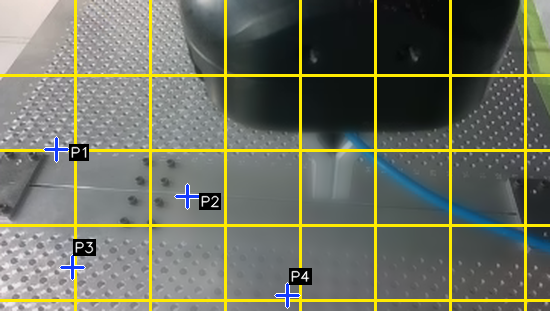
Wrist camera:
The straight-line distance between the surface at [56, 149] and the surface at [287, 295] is 35.5cm.
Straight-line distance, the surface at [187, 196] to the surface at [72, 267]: 14.2cm.
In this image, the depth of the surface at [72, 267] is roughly 49.1cm.
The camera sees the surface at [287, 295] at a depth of 46.3cm.
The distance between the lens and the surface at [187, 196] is 55.0cm.
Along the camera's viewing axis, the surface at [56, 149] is 60.4cm out.
